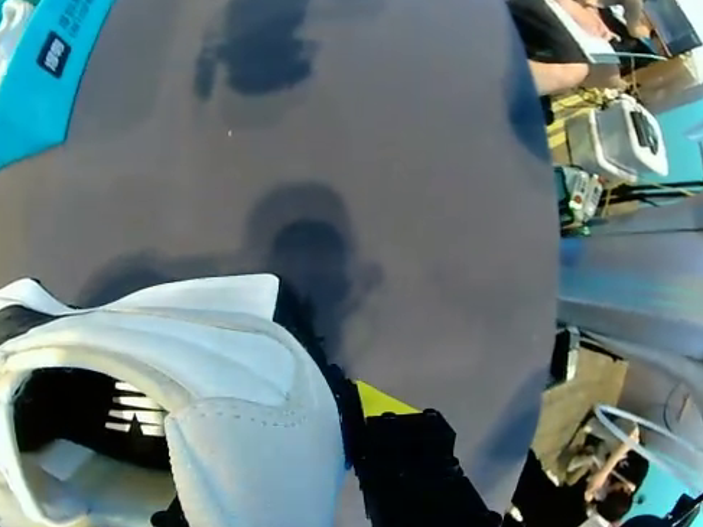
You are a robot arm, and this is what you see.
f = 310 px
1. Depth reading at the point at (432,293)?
approximately 12 inches
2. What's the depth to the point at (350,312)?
approximately 12 inches
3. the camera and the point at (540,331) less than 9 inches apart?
nope
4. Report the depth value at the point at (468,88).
approximately 12 inches
